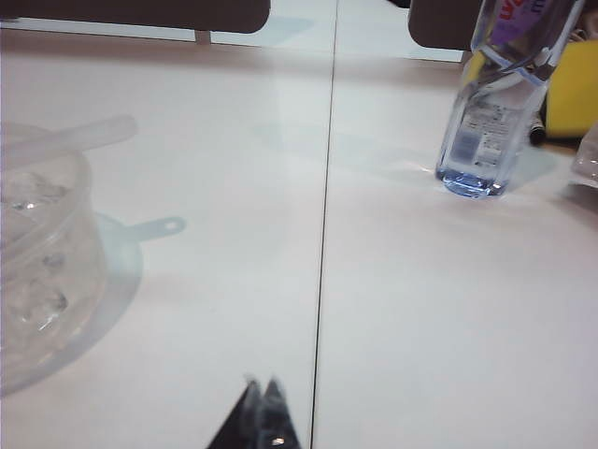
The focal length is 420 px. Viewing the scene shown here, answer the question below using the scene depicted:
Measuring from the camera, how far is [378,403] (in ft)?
0.703

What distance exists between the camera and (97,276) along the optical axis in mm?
259

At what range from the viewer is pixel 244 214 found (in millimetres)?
327

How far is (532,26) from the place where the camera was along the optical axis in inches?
10.97

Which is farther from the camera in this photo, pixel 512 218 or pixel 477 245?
pixel 512 218

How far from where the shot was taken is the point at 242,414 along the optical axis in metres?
0.084

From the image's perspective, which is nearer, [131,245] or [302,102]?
[131,245]

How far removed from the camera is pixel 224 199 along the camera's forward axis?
34.1 centimetres

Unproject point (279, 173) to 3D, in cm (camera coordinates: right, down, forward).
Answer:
(-2.2, -4.4, 37.5)

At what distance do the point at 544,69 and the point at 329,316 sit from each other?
228 mm

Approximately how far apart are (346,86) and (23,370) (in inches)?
17.92

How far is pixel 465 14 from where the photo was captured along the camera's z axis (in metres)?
0.579

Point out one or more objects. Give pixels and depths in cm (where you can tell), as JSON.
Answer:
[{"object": "handle", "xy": [79, 140], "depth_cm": 40.0}, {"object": "clear water bottle", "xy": [495, 104]}, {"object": "tub", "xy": [37, 282], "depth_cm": 21.1}]

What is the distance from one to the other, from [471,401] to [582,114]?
0.352 metres

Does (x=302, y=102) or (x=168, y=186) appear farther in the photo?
(x=302, y=102)

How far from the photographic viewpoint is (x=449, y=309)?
26.4cm

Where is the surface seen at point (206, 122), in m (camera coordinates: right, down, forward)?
(-0.103, -0.106, 0.446)

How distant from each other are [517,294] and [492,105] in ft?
0.469
